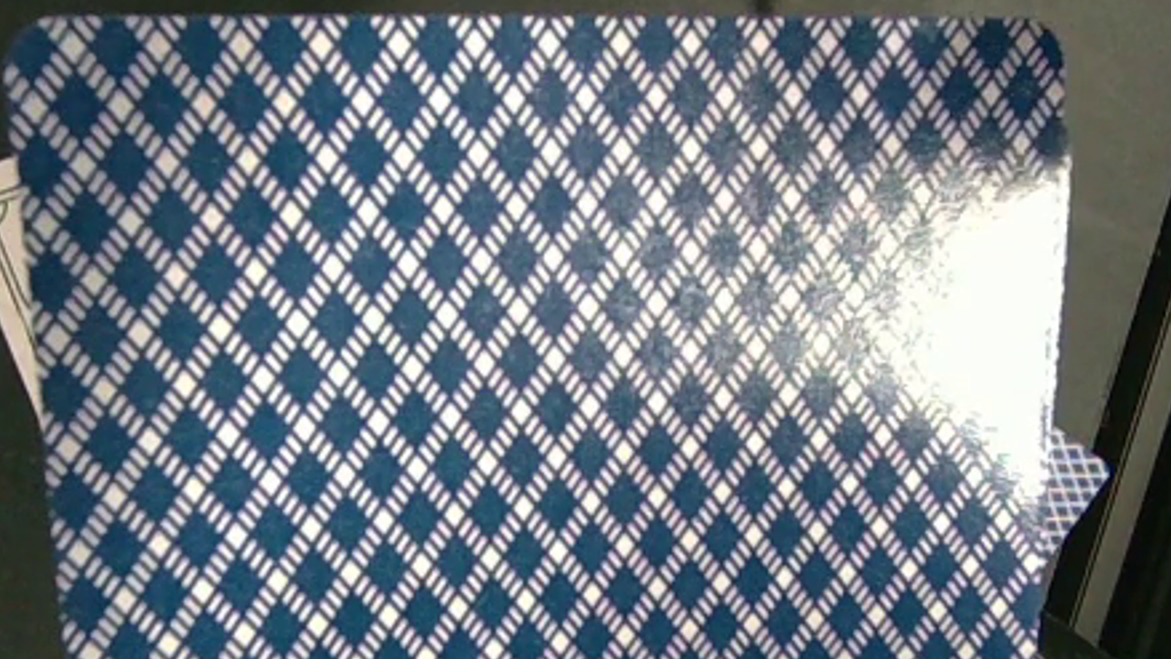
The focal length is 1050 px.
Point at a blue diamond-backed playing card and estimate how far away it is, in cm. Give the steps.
Position in the image: (553, 494)
Opposite edges: (46, 463), (1043, 458)
Size in pixels = sqrt((1043 - 46)**2 + (463 - 458)**2) = 997 px
Actual size ~ 6.5 cm
Depth = focal length * actual size / size in pixels = 1050 * 6.5 / 997 = 6.8 cm
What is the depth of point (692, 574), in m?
0.069
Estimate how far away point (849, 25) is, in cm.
6.8
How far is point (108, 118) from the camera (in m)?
0.063
